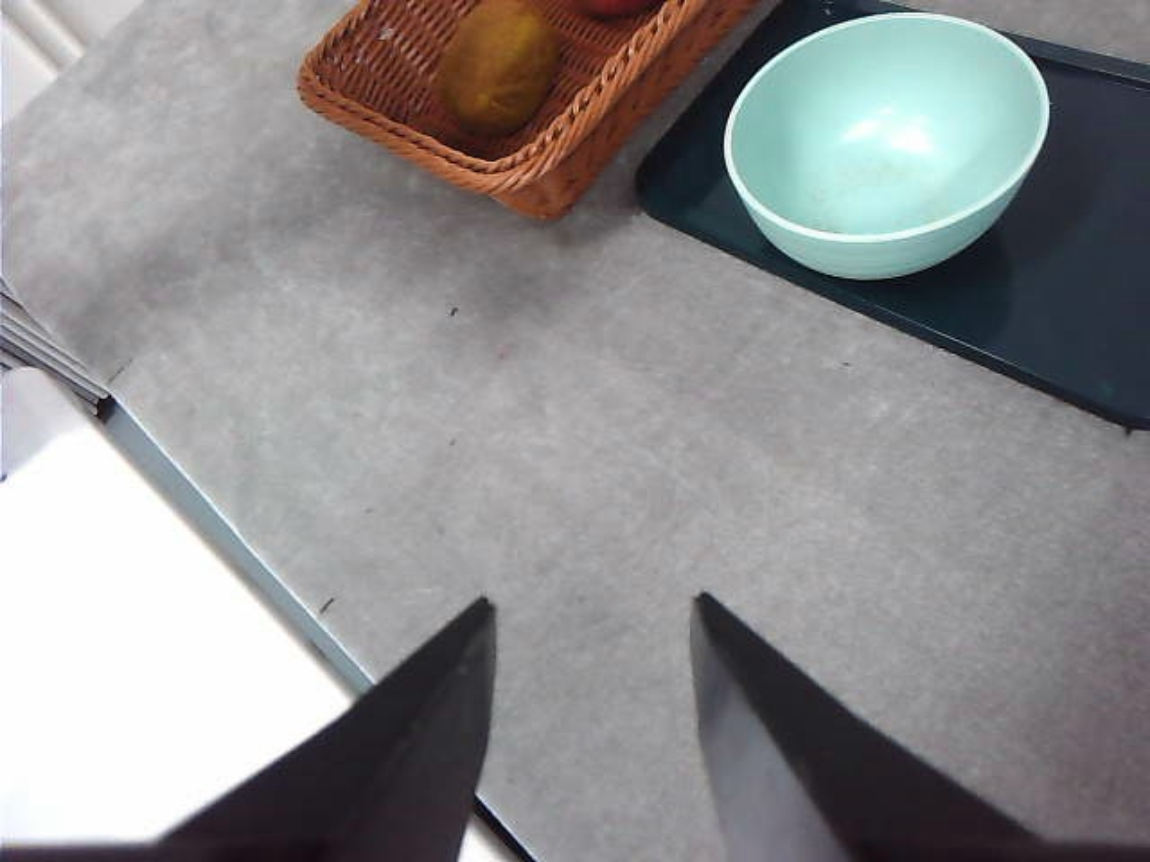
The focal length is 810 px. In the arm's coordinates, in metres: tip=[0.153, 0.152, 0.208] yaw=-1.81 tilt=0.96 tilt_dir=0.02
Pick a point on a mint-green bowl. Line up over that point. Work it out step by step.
Mint-green bowl: at (888, 135)
Spot straight below the gripper: (772, 791)
Gap right in the picture ≈ 0.085 m
Gap up in the picture ≈ 0.271 m
Picture right, in the arm's axes = (cos(yaw), sin(yaw)) = (cos(-1.81), sin(-1.81)) = (-0.237, -0.972)
Picture up, in the arm's axes = (-sin(yaw), cos(yaw)) = (0.972, -0.237)
Move = gap right × picture right + gap up × picture up = 0.085 × (-0.237, -0.972) + 0.271 × (0.972, -0.237) = (0.243, -0.147) m
Target = tip + move = (0.153, 0.152) + (0.243, -0.147) = (0.396, 0.005) m
Length of the move = √(0.243² + (-0.147)²) = 0.284 m
Already lined up (within 0.02 m)? 0.284 ≥ 0.02, so no
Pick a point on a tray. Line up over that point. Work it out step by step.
Tray: at (1044, 300)
Spot straight below the gripper: (772, 791)
Gap right in the picture ≈ 0.127 m
Gap up in the picture ≈ 0.175 m
Picture right, in the arm's axes = (cos(yaw), sin(yaw)) = (cos(-1.81), sin(-1.81)) = (-0.237, -0.972)
Picture up, in the arm's axes = (-sin(yaw), cos(yaw)) = (0.972, -0.237)
Move = gap right × picture right + gap up × picture up = 0.127 × (-0.237, -0.972) + 0.175 × (0.972, -0.237) = (0.140, -0.165) m
Target = tip + move = (0.153, 0.152) + (0.140, -0.165) = (0.293, -0.013) m
Length of the move = √(0.140² + (-0.165)²) = 0.216 m
Already lined up (within 0.02 m)? 0.216 ≥ 0.02, so no
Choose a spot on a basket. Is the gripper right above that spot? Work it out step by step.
Basket: at (369, 76)
Spot straight below the gripper: (772, 791)
Gap right in the picture ≈ -0.182 m
Gap up in the picture ≈ 0.380 m
Picture right, in the arm's axes = (cos(yaw), sin(yaw)) = (cos(-1.81), sin(-1.81)) = (-0.237, -0.972)
Picture up, in the arm's axes = (-sin(yaw), cos(yaw)) = (0.972, -0.237)
Move = gap right × picture right + gap up × picture up = -0.182 × (-0.237, -0.972) + 0.380 × (0.972, -0.237) = (0.412, 0.087) m
Target = tip + move = (0.153, 0.152) + (0.412, 0.087) = (0.565, 0.239) m
Length of the move = √(0.412² + 0.087²) = 0.421 m
Lined up (within 0.02 m)? 0.421 ≥ 0.02, so no
